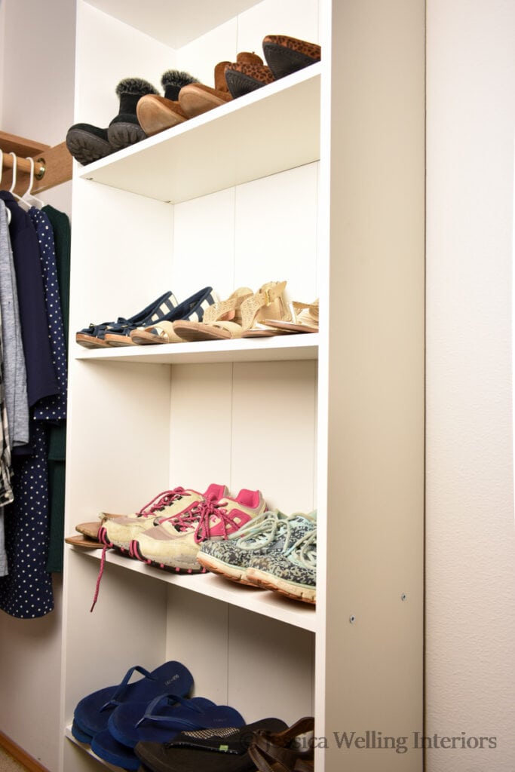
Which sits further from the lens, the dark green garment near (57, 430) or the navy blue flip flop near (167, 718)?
The dark green garment is the farther one.
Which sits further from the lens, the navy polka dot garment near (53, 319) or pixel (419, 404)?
The navy polka dot garment near (53, 319) is the farther one.
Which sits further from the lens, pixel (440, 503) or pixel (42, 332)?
Pixel (42, 332) is the farther one.
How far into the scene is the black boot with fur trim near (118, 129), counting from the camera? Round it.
About 5 feet.
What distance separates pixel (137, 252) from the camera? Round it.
The camera is 6 feet from pixel (137, 252).
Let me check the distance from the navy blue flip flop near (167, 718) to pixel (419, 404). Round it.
I get 2 feet.
